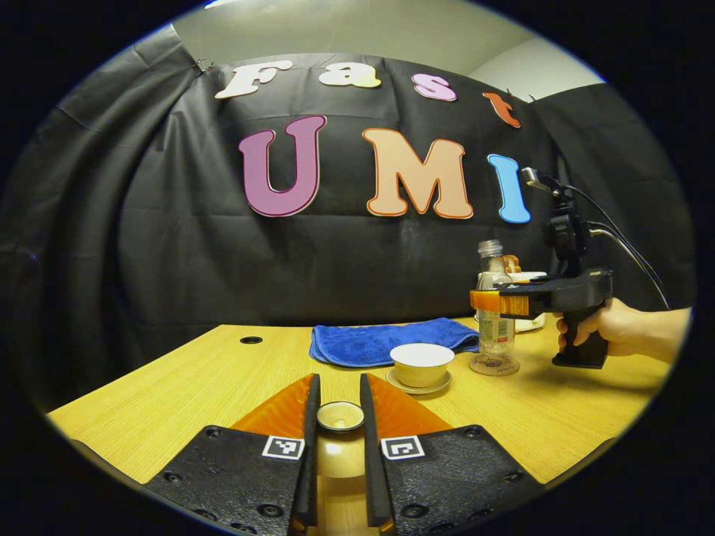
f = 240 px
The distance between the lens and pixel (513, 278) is 47.6 centimeters.
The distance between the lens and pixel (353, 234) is 62.4 centimeters.
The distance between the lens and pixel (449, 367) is 34.2 centimeters.
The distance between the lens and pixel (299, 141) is 50.5 centimeters.
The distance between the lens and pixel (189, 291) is 55.9 centimeters.
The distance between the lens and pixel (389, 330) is 47.5 centimeters.
